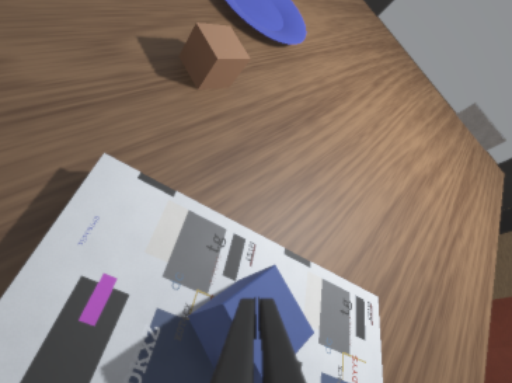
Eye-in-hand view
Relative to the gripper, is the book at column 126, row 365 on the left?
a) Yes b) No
a
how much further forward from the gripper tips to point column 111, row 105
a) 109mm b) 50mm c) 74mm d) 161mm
a
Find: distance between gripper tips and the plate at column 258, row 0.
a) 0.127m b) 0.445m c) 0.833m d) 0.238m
b
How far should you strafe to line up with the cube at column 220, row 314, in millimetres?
18mm to the left
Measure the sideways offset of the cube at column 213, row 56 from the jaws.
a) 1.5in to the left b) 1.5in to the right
a
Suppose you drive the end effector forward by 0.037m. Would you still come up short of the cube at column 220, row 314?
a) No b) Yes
a
